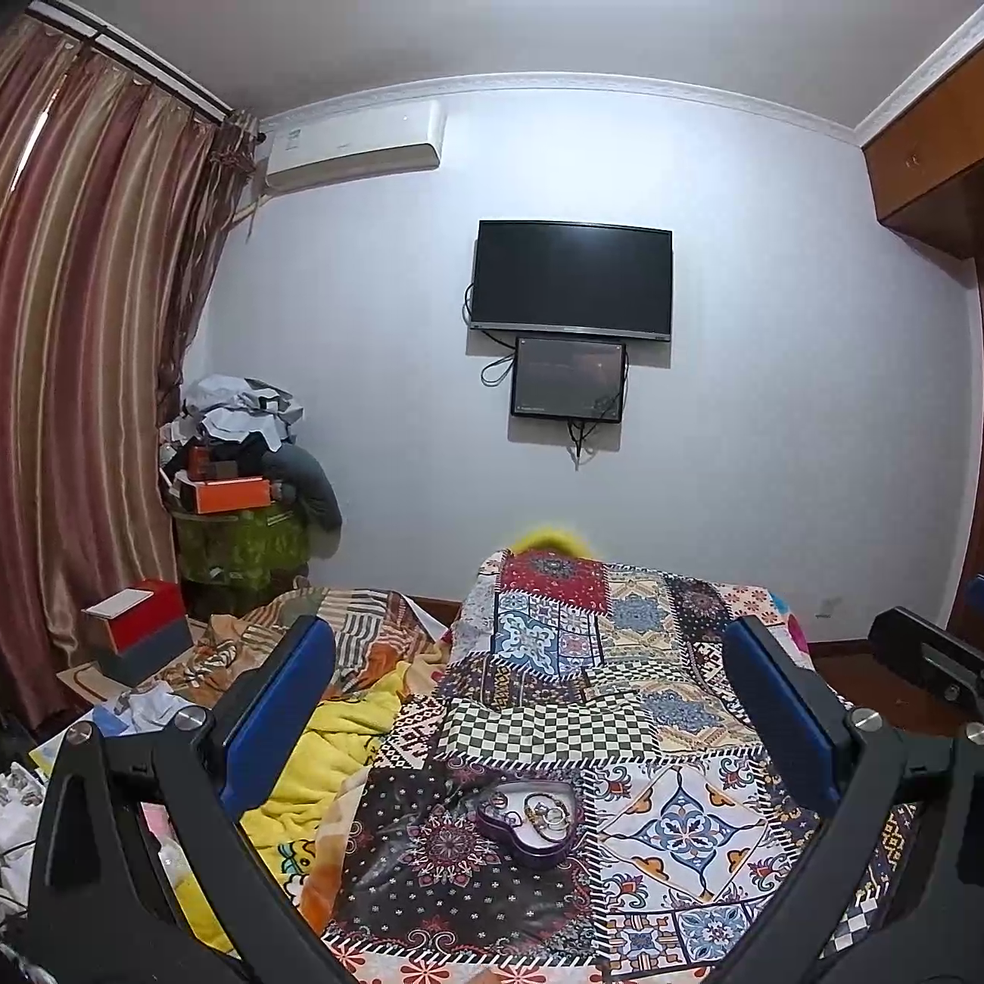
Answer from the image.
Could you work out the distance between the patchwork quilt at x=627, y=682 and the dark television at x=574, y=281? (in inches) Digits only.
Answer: 54.0
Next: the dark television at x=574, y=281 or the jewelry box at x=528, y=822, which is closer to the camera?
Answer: jewelry box
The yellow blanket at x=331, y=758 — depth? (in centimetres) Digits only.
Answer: 48.5
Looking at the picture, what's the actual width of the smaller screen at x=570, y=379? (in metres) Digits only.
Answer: 0.383
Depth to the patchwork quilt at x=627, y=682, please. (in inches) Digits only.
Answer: 26.8
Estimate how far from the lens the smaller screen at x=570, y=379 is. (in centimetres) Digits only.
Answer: 160.8
